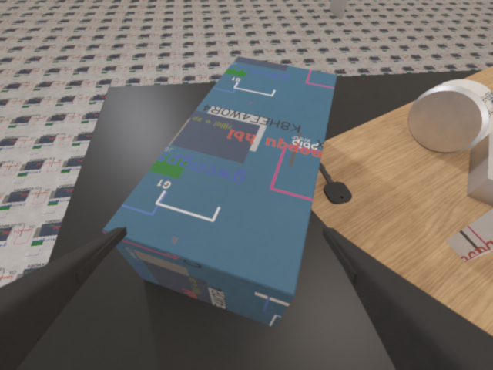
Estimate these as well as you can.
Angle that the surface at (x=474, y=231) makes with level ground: 90°
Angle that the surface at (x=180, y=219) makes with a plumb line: 90°
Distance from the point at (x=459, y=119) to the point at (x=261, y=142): 253 millimetres
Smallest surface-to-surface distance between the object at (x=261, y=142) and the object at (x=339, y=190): 8 millimetres
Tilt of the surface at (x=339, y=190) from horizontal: 0°
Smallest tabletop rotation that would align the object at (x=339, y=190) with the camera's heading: 17°
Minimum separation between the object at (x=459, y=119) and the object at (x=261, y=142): 117 millimetres
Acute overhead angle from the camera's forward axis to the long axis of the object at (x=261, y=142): 15°
